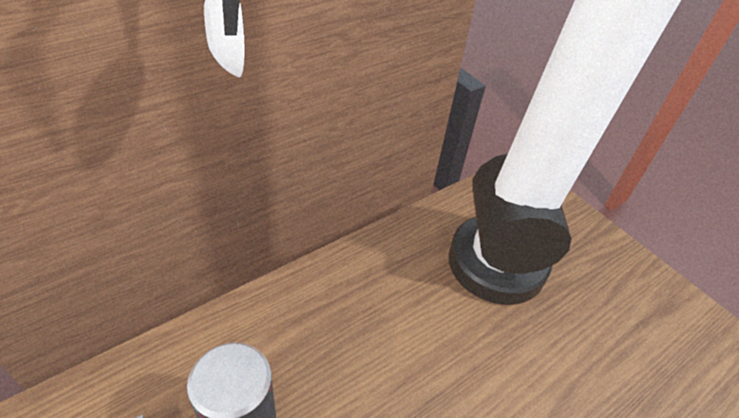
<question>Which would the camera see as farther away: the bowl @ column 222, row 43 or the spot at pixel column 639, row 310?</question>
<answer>The spot at pixel column 639, row 310 is the farther one.</answer>
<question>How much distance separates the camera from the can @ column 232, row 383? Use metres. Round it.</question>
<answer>Looks like 0.47 m.</answer>
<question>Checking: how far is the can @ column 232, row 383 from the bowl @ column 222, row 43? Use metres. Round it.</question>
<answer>approx 0.30 m</answer>
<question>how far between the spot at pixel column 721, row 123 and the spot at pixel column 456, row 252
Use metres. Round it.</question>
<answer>About 2.18 m apart.</answer>
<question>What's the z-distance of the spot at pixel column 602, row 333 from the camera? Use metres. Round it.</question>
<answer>It's roughly 0.67 m from the lens.</answer>
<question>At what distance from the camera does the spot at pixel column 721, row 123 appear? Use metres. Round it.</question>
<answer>2.29 m or so.</answer>
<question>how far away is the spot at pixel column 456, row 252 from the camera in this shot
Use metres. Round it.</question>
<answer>That's 0.70 m.</answer>
